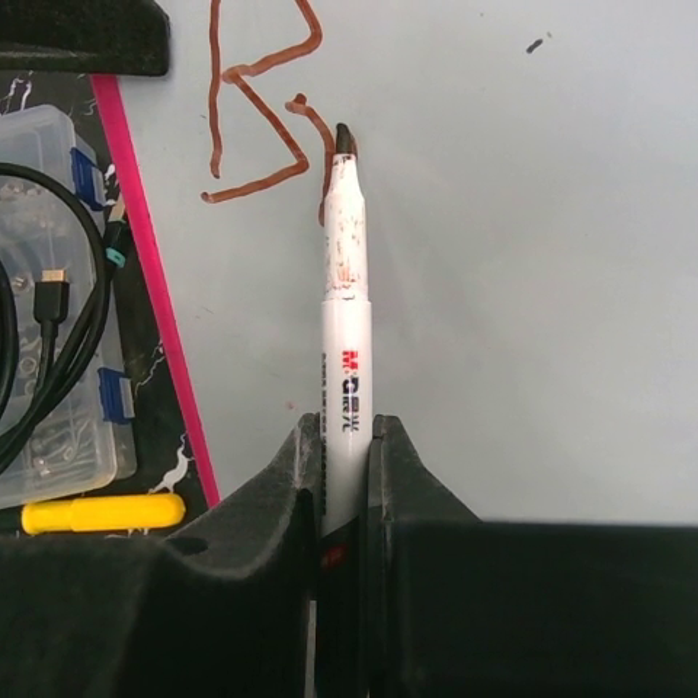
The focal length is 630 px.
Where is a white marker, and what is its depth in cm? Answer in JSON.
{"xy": [346, 306], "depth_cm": 11.9}
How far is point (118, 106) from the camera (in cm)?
13.0
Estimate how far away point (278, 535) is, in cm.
7.7
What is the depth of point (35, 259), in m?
0.310
